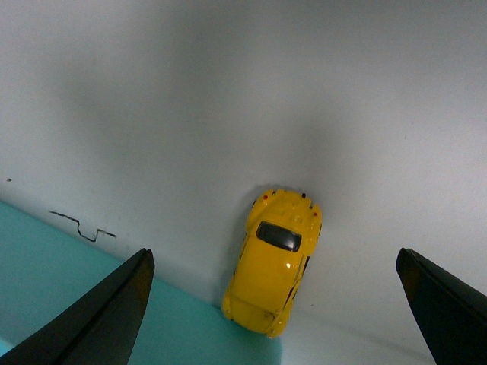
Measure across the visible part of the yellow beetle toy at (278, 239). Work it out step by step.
Actual span ~ 9.3 cm
Edges: (246, 329), (296, 191)
Apparent span = sqrt((296 - 246)**2 + (329 - 191)**2) = 147 px
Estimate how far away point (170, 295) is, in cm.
23.0
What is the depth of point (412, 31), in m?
0.156
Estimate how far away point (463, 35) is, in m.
0.151
